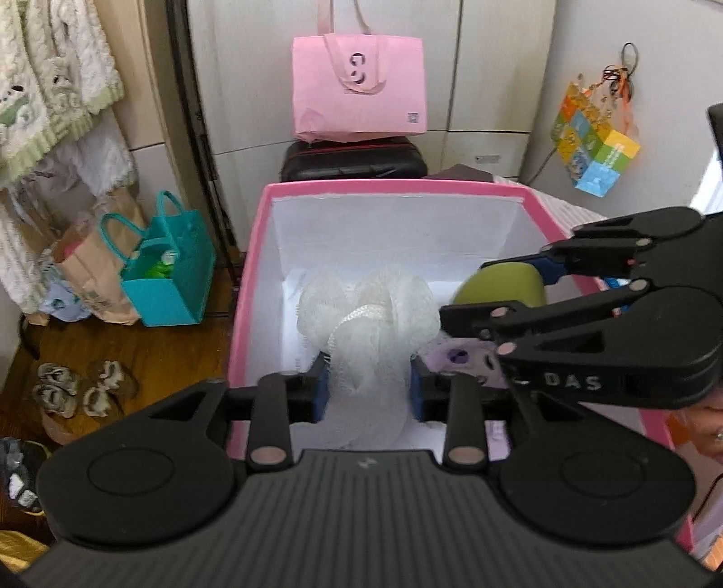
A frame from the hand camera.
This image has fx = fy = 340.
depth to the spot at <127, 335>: 100 cm
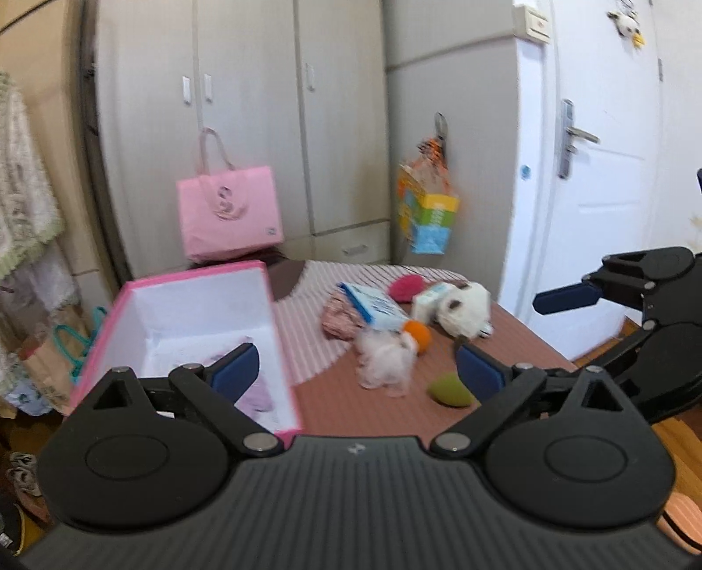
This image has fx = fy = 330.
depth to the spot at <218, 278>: 43 cm
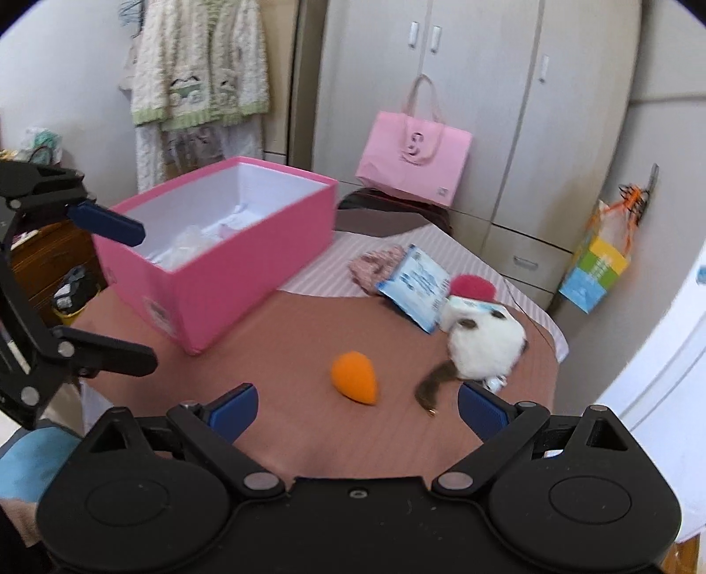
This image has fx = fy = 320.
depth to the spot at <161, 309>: 29 cm
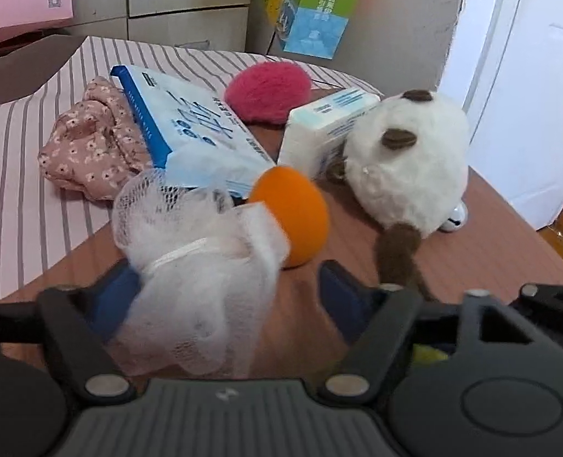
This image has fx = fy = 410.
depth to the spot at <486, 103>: 67 cm
